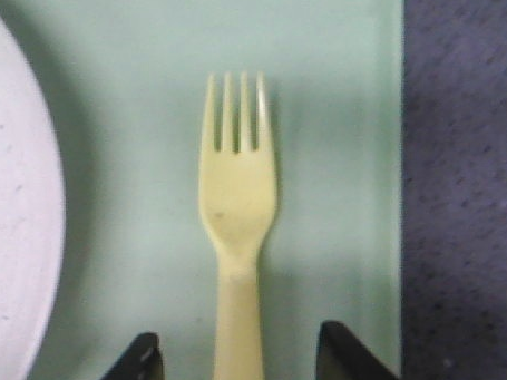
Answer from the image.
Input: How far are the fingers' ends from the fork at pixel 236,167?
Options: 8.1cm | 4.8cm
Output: 8.1cm
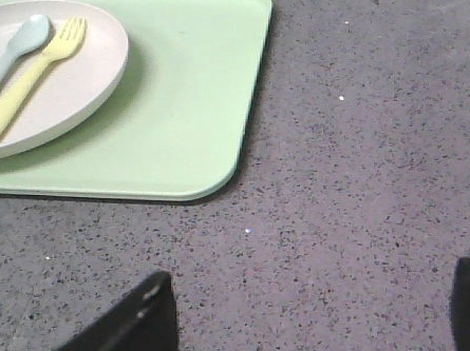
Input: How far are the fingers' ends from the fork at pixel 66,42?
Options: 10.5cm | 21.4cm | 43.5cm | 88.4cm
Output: 43.5cm
